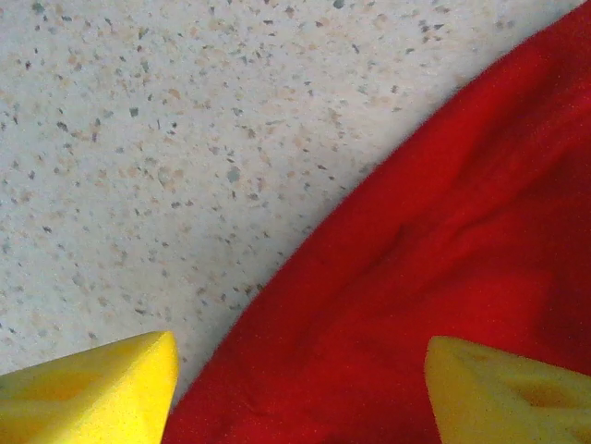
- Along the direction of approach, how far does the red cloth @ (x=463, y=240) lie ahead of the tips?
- 3.2 cm
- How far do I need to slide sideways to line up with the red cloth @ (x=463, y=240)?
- 5.1 cm to the right
